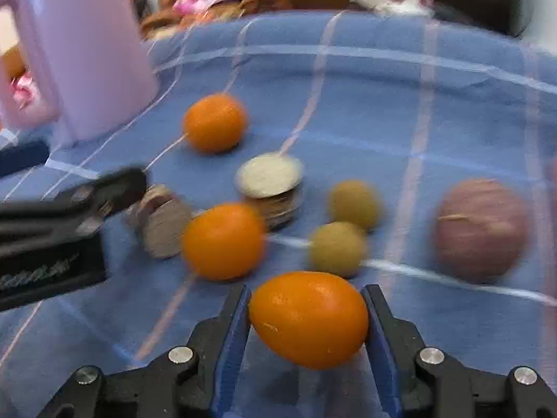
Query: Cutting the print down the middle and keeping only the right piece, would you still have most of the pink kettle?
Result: no
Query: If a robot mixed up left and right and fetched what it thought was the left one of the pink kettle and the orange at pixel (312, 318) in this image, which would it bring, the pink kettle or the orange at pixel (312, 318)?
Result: the orange
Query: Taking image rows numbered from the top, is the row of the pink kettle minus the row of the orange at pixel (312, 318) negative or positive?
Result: negative
